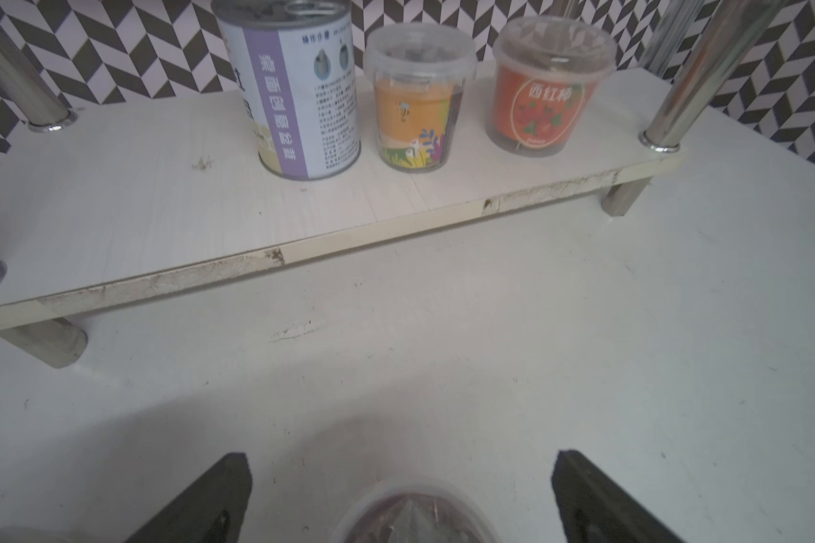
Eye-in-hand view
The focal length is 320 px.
- Using the camera on my hand, how far up or down is the can @ <284, 22> from where I point?
- up 12.3 centimetres
- Tell me how much farther the gripper must advance to line up with the can @ <284, 22>.
- 13.5 centimetres
- Sideways adjustment for the can @ <284, 22>?
- left 5.1 centimetres
